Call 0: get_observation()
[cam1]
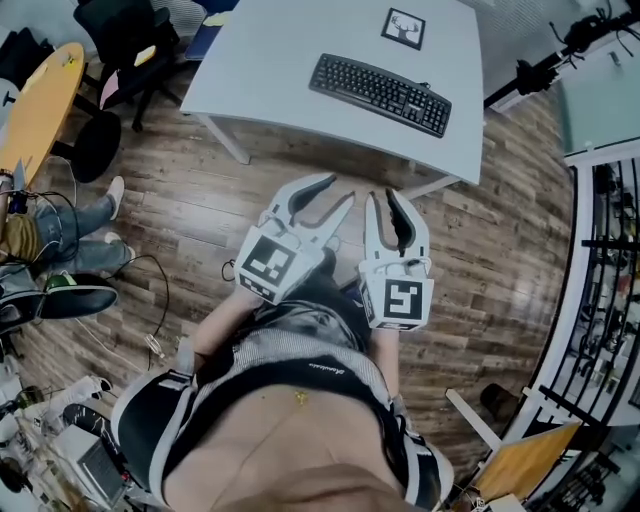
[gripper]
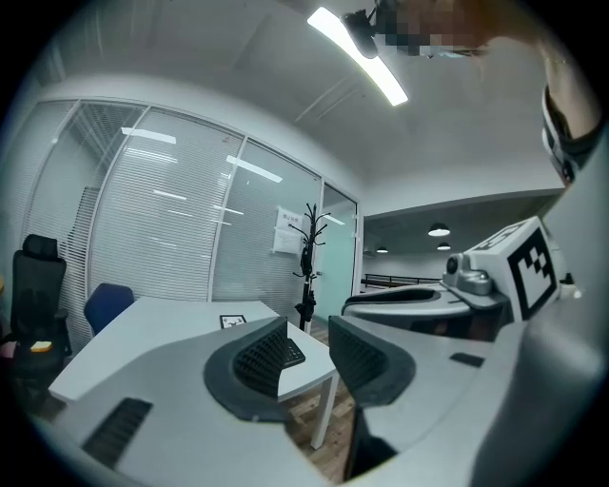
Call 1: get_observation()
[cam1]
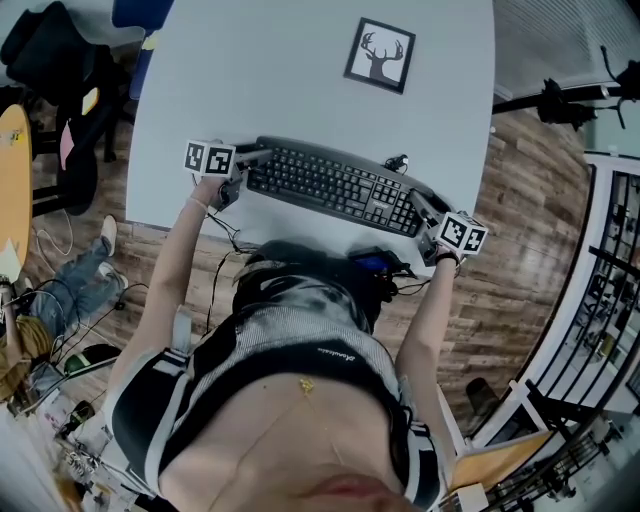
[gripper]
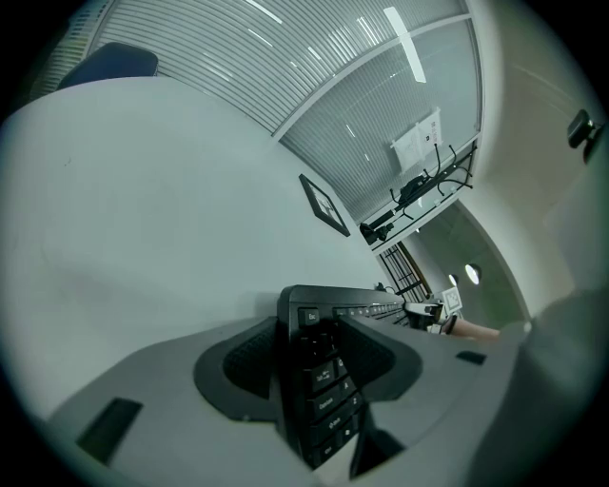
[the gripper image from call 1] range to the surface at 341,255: 0.30 meters
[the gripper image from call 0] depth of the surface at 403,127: 1.85 meters
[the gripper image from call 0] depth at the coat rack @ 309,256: 1.32 meters
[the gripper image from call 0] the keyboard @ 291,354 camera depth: 0.48 meters
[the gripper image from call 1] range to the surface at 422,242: 4.30 meters
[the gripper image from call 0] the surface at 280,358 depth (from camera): 0.09 meters
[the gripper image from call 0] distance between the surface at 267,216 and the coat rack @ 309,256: 0.58 meters
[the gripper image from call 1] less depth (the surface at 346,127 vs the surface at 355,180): The surface at 346,127
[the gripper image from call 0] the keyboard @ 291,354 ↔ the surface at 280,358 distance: 0.53 meters
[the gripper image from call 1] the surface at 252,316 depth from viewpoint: 0.10 meters
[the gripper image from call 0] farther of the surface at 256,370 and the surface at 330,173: The surface at 330,173
